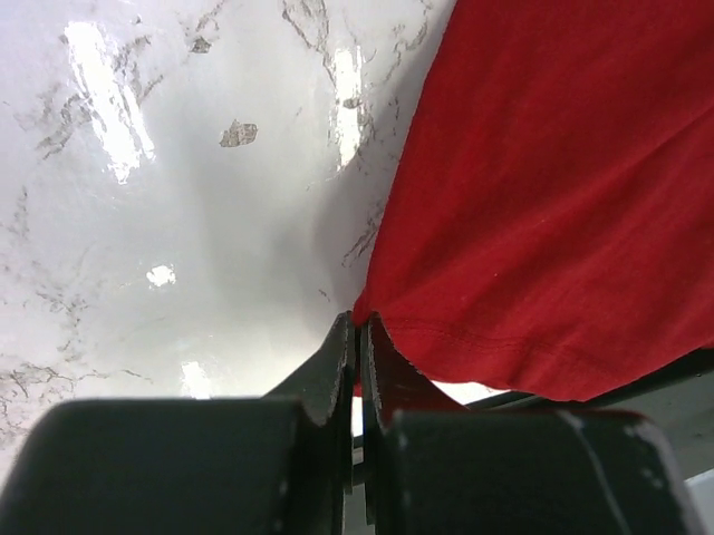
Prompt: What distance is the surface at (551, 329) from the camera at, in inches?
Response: 7.8in.

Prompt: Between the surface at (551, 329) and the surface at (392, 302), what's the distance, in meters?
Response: 0.084m.

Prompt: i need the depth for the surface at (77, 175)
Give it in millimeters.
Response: 118mm.

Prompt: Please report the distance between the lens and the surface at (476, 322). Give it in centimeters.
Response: 18.0cm.

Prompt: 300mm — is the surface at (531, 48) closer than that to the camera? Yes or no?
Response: Yes.

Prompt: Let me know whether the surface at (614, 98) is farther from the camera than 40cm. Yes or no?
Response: No.

